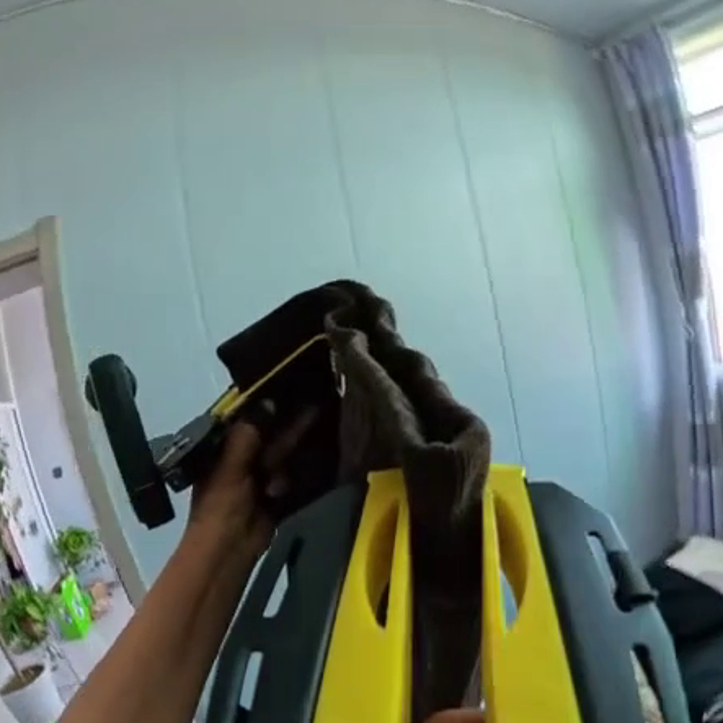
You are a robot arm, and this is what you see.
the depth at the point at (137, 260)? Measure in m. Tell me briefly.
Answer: The point at (137, 260) lies at roughly 1.747 metres from the camera.
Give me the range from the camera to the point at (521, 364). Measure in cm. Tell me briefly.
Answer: The point at (521, 364) lies at roughly 230.0 centimetres from the camera.
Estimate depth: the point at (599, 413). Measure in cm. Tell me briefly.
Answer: The depth of the point at (599, 413) is 244.7 centimetres.
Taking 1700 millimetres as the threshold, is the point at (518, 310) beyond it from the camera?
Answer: yep
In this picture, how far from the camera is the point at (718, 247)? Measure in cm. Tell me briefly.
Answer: The point at (718, 247) appears at a camera distance of 237.9 centimetres.
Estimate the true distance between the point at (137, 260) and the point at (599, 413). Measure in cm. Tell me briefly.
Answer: From the point at (137, 260) to the point at (599, 413) it is 246.8 centimetres.
